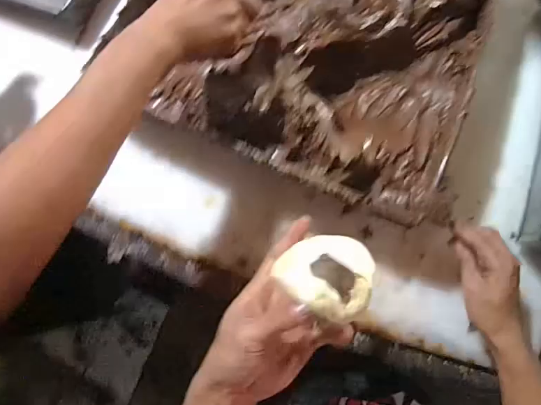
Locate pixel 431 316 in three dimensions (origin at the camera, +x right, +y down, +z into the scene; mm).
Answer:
(181, 134, 461)

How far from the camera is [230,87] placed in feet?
1.494

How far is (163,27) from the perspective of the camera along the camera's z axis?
1.119 ft

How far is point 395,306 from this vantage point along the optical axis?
469 millimetres

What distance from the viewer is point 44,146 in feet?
0.903

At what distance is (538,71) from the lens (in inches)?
18.71

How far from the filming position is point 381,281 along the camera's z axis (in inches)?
18.77

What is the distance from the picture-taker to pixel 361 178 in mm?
435

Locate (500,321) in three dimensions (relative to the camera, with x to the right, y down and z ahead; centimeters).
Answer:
(22.1, 12.2, 37.1)

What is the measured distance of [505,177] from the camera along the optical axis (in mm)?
474

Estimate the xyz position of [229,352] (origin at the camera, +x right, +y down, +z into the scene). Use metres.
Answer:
(-0.030, 0.111, 0.306)

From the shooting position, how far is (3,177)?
10.21 inches
